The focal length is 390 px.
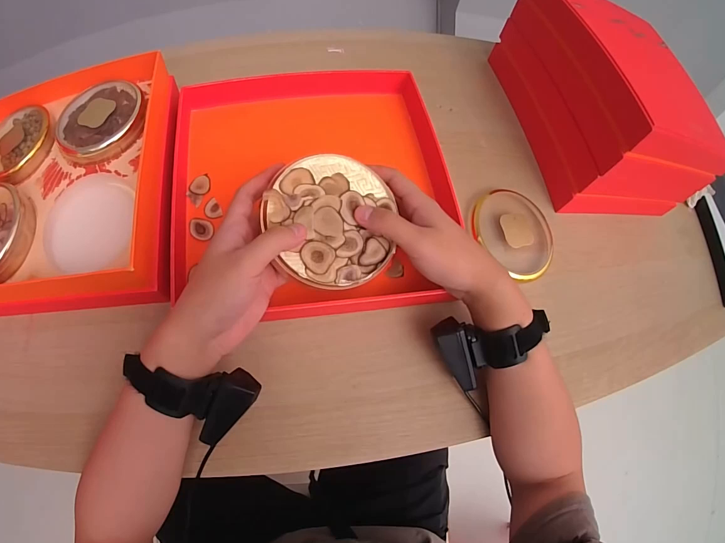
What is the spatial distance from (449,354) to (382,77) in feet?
1.116

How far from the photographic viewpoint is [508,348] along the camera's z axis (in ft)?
1.040

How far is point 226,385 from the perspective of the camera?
0.279 meters

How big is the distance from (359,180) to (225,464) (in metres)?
0.296

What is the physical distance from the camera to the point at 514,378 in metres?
0.321

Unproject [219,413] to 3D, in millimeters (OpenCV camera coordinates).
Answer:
(-113, 117, 284)

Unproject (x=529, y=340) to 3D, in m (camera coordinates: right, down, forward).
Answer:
(0.150, 0.058, 0.316)

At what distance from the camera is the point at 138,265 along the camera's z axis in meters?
0.290

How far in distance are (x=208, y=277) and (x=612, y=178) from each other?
0.433 meters

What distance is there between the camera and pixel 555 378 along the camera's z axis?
0.320 meters

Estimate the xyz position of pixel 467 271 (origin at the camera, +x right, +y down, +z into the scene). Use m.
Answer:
(0.087, 0.000, 0.310)

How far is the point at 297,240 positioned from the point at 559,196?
1.222 feet

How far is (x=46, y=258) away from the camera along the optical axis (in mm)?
302

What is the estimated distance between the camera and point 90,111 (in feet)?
1.074

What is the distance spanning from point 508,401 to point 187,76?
0.571 m

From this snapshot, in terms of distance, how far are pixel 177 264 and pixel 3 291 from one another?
0.192 metres

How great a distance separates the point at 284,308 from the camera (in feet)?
1.104

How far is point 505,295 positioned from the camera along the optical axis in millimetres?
314
